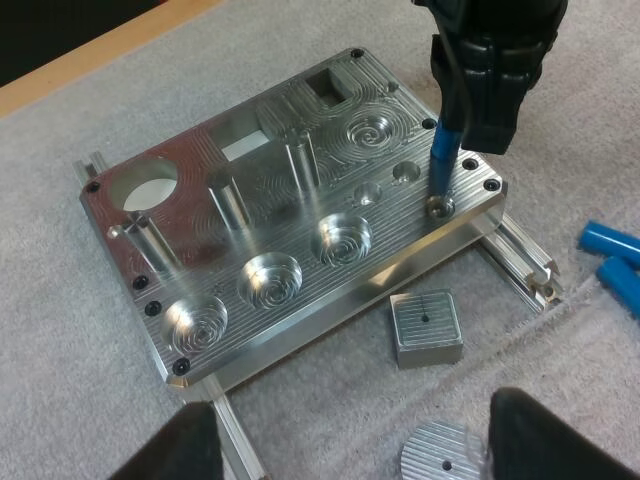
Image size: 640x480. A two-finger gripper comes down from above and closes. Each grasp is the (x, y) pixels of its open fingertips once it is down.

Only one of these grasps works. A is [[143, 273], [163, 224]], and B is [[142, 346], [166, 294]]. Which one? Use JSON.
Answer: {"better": "A", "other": "misses"}

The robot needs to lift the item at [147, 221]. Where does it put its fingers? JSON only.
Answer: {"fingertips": [[127, 267], [182, 232]]}

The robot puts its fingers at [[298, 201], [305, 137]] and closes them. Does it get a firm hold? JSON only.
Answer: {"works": true}

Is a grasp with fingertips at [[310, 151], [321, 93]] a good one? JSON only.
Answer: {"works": false, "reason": "misses"}

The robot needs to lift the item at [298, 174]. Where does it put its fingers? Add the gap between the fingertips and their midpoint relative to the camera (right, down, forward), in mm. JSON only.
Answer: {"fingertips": [[277, 146], [331, 191]], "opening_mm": 56, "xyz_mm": [-19, -54, 398]}

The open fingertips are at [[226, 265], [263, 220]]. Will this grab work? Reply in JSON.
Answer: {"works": false, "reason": "slips"}

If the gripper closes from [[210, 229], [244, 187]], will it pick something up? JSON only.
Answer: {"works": true}

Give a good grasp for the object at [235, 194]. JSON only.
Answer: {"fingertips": [[203, 211], [261, 205]]}

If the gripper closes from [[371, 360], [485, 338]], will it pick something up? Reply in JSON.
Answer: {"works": true}

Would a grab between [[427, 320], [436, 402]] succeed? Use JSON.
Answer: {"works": false, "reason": "finger_hits_object"}

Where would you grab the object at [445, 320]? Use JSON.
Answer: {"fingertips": [[372, 357], [480, 320]]}

